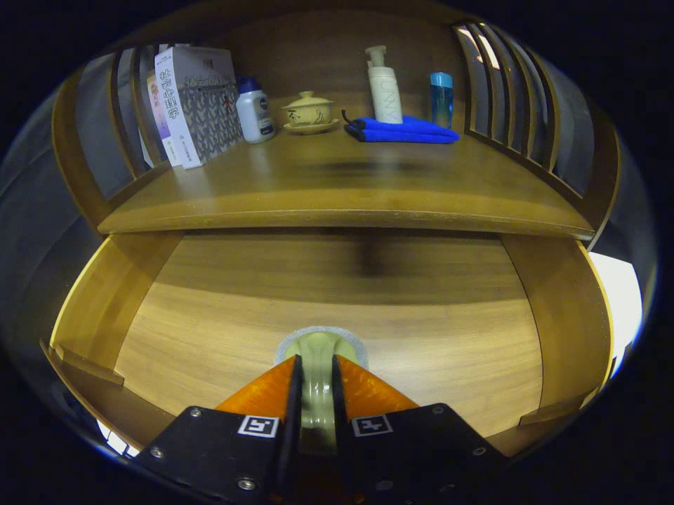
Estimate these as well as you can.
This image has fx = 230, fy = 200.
distance from camera to the saucer seen at [312, 129] ... 29 centimetres
the folded blue cloth seen at [404, 130] range from camera ... 24 centimetres
the countertop stand books seen at [194, 105] camera depth ... 19 centimetres
closer to camera (the surface at [209, 309] vs the surface at [460, 340]) ... The surface at [460, 340]
the surface at [441, 189] depth value ... 15 centimetres
